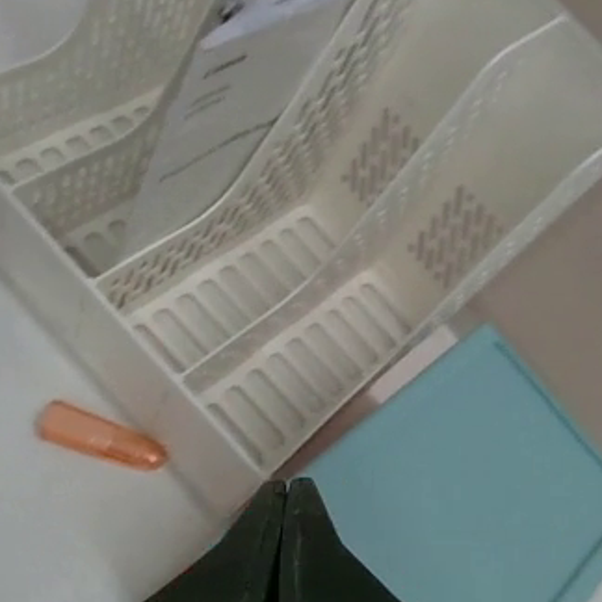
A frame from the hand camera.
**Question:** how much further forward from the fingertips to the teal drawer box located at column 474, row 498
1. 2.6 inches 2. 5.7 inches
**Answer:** 2.

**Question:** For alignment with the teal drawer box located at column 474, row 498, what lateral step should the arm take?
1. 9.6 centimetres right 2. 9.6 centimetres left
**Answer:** 1.

